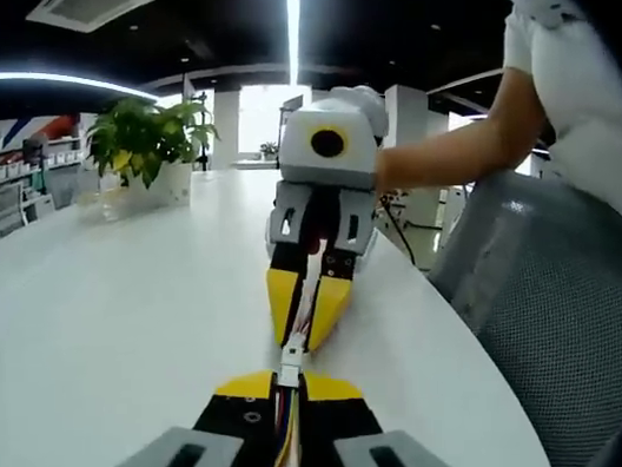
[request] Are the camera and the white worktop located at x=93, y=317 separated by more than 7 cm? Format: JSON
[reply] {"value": true}
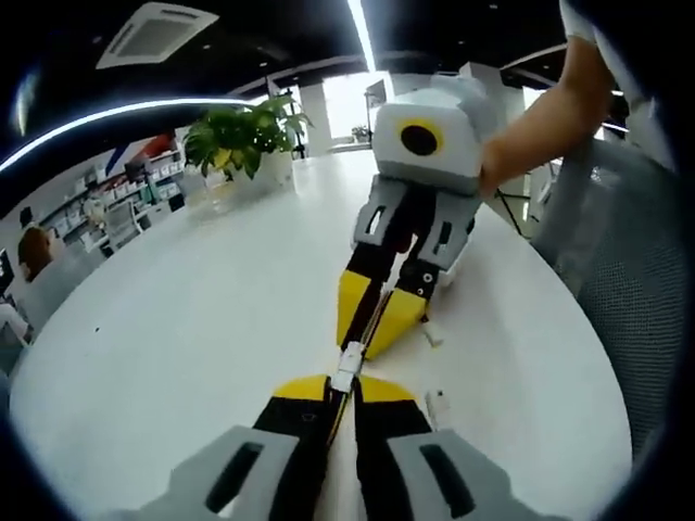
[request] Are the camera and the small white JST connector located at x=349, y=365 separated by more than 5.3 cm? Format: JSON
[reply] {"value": true}
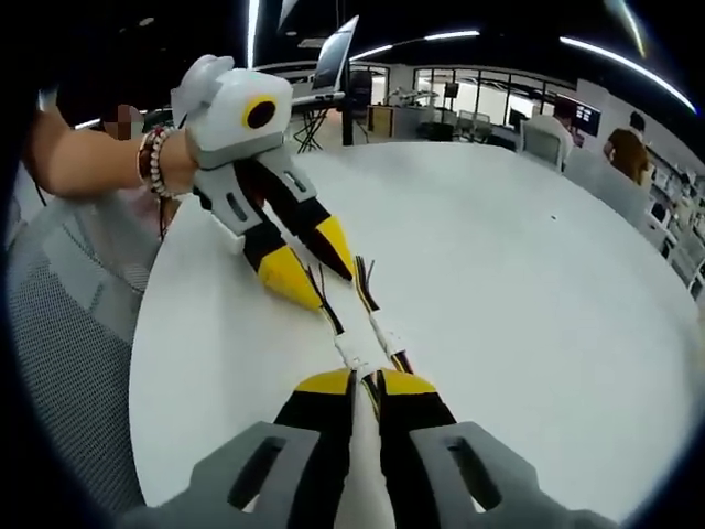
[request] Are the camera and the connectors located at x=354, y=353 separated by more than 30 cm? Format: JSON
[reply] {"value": false}
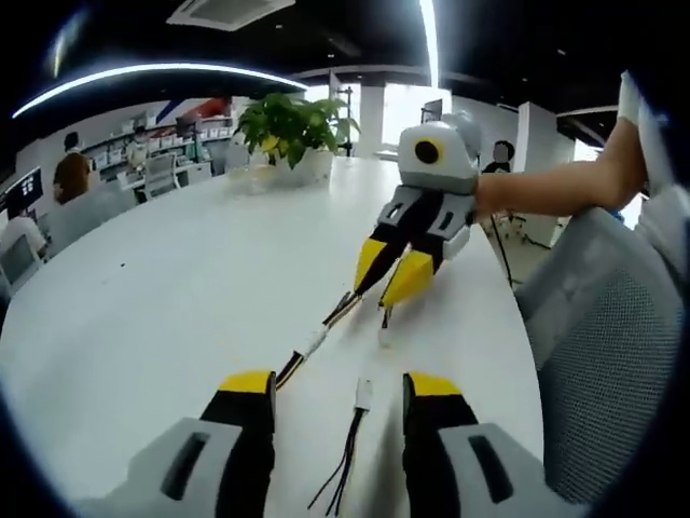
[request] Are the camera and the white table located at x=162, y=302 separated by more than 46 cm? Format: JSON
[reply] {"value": false}
